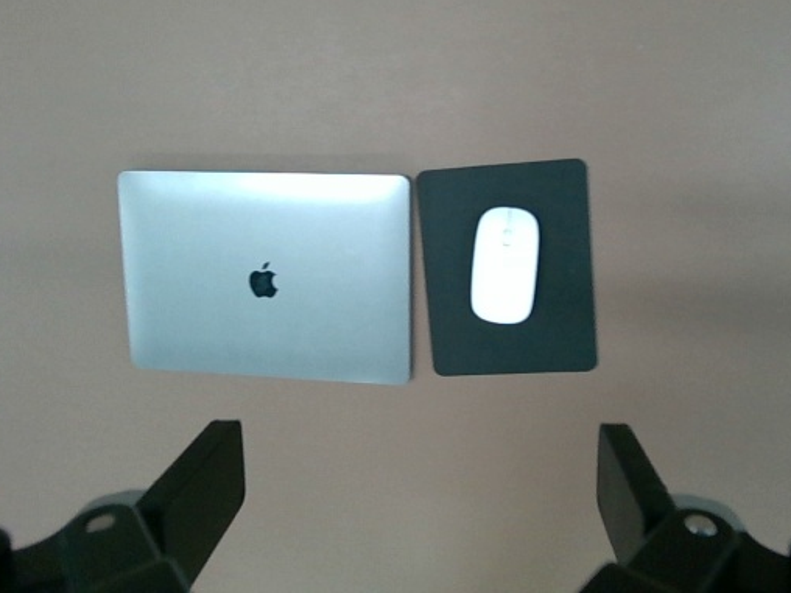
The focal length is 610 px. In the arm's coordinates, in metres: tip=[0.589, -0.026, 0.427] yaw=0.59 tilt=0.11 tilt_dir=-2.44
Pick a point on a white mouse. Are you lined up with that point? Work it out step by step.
White mouse: pixel (506, 242)
Going straight down, the gripper lands at: (496, 248)
Offset right in the image ≈ 0.010 m
Offset up in the image ≈ 0.006 m
Image right, in the arm's axes = (cos(yaw), sin(yaw)) = (cos(0.59), sin(0.59)) = (0.831, 0.556)
Image up, in the arm's axes = (-sin(yaw), cos(yaw)) = (-0.556, 0.831)
Move = offset right · image right + offset up · image up = 0.010 · (0.831, 0.556) + 0.006 · (-0.556, 0.831) = (0.005, 0.011) m
New position = tip + move = (0.589, -0.026) + (0.005, 0.011) = (0.594, -0.015) m
Distance to move = √(0.005² + 0.011²) = 0.012 m
Lined up (within 0.02 m)? 0.012 < 0.02, so yes
